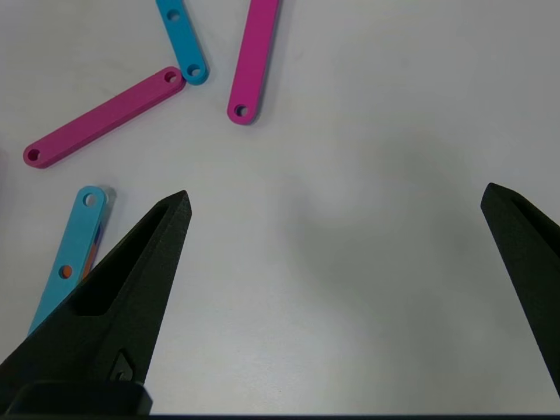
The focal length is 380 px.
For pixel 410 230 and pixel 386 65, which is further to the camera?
pixel 386 65

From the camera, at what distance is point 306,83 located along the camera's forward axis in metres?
0.279

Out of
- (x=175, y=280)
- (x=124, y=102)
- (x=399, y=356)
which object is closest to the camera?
(x=399, y=356)

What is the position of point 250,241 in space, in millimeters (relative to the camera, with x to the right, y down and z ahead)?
(-19, 22, 260)

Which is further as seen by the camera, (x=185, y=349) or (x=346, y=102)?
(x=346, y=102)

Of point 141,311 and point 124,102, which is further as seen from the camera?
point 124,102

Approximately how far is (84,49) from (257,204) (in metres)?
0.186

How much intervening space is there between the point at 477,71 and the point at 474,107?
28 millimetres

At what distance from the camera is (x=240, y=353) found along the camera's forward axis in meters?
0.246

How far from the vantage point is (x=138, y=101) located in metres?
0.282

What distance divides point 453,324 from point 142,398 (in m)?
0.220

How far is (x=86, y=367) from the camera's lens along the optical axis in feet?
0.222

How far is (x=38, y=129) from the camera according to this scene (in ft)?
0.973

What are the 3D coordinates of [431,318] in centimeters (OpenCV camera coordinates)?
(9.7, 6.9, 23.5)

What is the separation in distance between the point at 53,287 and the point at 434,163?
0.880ft

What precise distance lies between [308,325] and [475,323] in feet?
0.348

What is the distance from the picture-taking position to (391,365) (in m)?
0.233

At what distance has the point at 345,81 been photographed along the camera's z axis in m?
0.276

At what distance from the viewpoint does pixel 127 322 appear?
0.082 meters

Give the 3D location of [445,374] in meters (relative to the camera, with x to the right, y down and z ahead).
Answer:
(0.103, 0.103, 0.227)

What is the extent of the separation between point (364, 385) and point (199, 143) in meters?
0.198

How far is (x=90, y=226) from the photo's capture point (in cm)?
26.4

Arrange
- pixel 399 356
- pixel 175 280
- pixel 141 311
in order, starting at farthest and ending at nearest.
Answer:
pixel 175 280
pixel 399 356
pixel 141 311
